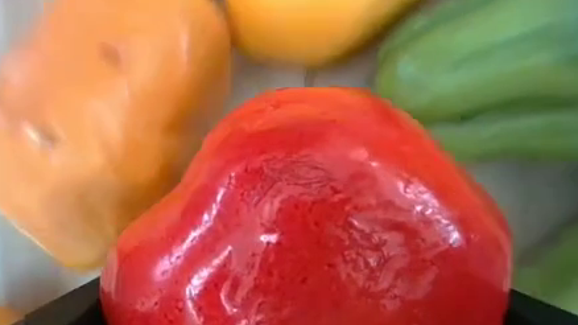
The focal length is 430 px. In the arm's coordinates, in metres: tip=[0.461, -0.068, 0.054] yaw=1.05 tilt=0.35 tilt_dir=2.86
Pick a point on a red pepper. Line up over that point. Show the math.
Red pepper: at (310, 262)
Spot straight below the gripper: (287, 287)
Gap right in the picture ≈ 0.003 m
Gap up in the picture ≈ 0.012 m
Picture right, in the arm's axes = (cos(yaw), sin(yaw)) = (cos(1.05), sin(1.05)) = (0.498, 0.867)
Picture up, in the arm's axes = (-sin(yaw), cos(yaw)) = (-0.867, 0.498)
Move = gap right * picture right + gap up * picture up = 0.003 * (0.498, 0.867) + 0.012 * (-0.867, 0.498) = (-0.009, 0.009) m
Goal = tip + move = (0.461, -0.068) + (-0.009, 0.009) = (0.452, -0.059) m
Distance to move = sqrt((-0.009)^2 + 0.009^2) = 0.013 m
Lined up before the move (within 0.02 m)? 0.013 < 0.02, so yes
